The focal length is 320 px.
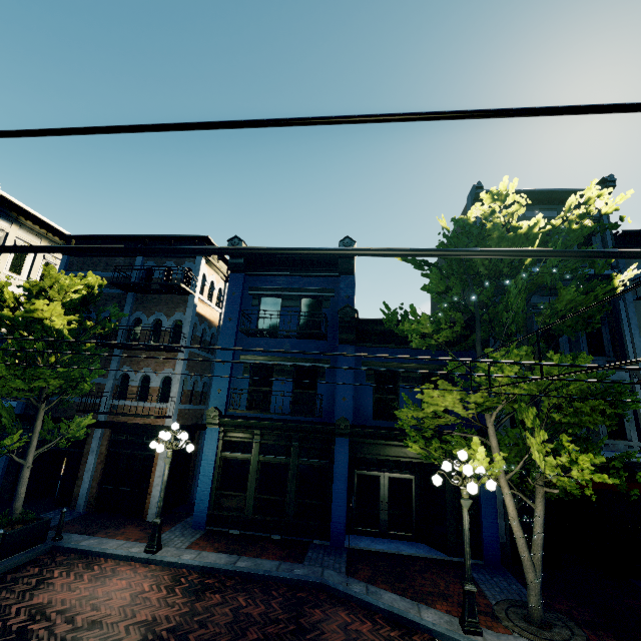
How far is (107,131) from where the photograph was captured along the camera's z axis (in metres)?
1.33

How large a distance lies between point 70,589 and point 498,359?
11.5m

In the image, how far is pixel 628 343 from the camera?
11.9 metres

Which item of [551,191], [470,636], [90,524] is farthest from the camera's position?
[551,191]

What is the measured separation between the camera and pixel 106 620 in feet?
22.2

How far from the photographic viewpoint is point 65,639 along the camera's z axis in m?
6.18

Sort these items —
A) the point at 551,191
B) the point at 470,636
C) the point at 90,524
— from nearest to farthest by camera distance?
1. the point at 470,636
2. the point at 90,524
3. the point at 551,191

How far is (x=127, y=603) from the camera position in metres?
7.38

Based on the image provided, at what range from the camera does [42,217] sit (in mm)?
17266

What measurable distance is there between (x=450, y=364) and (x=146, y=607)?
9911 mm

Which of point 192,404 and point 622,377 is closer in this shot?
point 622,377

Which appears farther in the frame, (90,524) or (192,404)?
(192,404)

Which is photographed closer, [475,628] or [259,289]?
[475,628]

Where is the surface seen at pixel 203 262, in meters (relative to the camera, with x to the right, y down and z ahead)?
(-5.49, -2.71, 15.08)

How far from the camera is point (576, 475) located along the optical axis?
6922 mm

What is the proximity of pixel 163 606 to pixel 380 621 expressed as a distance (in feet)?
16.3

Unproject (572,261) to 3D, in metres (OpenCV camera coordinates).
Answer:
(7.79, -1.81, 9.91)

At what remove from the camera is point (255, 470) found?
12.0 m

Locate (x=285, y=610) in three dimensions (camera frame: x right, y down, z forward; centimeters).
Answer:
(-81, 681, 753)

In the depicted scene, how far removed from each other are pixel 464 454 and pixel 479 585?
14.3 ft

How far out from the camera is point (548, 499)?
10844 mm

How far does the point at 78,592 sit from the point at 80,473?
661cm

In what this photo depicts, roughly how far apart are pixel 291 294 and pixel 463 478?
9.06 m
